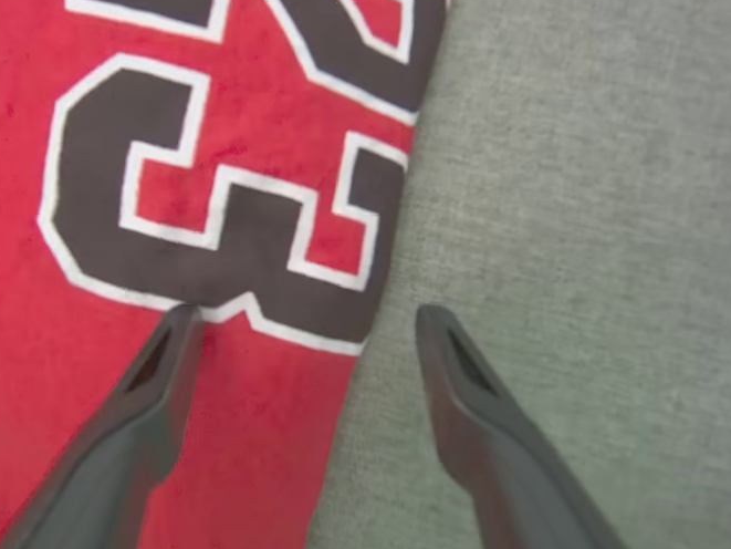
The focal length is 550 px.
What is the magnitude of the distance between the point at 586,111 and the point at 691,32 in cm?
3.1

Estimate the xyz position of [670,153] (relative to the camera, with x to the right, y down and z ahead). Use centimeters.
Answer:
(6.9, -2.8, 13.2)

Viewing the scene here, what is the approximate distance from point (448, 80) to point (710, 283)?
76 mm

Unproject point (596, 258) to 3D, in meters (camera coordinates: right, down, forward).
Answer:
(0.052, -0.004, 0.130)

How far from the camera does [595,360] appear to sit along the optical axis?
0.424 feet

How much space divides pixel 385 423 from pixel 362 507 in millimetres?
21

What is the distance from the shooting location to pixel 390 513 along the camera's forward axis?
13.0 cm

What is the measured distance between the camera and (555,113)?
134 millimetres

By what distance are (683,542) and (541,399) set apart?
0.045m

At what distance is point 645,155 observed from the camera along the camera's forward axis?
132mm

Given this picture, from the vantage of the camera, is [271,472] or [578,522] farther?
[271,472]

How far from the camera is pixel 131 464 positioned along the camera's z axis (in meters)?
0.069

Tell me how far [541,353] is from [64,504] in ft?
0.339

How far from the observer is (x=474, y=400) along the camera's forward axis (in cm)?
8.5

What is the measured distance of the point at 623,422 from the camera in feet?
0.421

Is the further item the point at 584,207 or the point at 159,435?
the point at 584,207

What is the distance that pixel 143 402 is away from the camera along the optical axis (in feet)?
0.252

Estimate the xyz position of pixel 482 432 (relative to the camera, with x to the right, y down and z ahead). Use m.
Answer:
(0.017, 0.023, 0.080)

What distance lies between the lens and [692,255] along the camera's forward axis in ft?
0.427

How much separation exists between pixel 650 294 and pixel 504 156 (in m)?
0.045
